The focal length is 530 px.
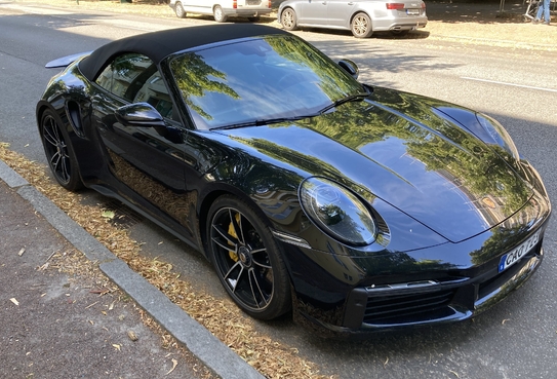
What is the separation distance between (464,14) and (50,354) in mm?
22099

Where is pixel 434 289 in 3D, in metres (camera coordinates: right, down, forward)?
(0.71, 0.45, 2.39)

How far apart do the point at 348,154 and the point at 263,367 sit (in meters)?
1.19

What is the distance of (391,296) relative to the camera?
238 cm

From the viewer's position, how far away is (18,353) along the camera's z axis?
9.00 feet

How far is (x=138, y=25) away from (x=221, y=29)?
54.4 feet

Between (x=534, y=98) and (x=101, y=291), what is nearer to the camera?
(x=101, y=291)

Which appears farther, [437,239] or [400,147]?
[400,147]

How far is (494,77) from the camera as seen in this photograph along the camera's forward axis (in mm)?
9205

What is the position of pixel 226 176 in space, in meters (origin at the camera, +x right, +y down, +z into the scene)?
(-0.28, -0.07, 2.81)

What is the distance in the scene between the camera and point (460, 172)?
9.33 ft

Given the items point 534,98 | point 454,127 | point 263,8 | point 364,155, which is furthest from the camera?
point 263,8

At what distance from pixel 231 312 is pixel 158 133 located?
3.86 ft

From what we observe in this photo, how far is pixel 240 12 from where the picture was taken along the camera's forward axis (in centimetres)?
2035

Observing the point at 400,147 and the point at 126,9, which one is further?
the point at 126,9

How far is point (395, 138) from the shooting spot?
3.11m

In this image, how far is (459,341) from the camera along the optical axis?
2.70 metres

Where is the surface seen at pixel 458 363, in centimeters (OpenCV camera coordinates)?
(87, 84, 256)

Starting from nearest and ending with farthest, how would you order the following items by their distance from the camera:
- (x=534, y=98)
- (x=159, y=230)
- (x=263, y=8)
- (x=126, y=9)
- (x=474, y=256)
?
(x=474, y=256)
(x=159, y=230)
(x=534, y=98)
(x=263, y=8)
(x=126, y=9)

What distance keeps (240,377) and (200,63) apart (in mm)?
2002

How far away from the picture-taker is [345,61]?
4561 mm

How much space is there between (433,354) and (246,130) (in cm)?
158

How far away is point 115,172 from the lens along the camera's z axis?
3892 mm
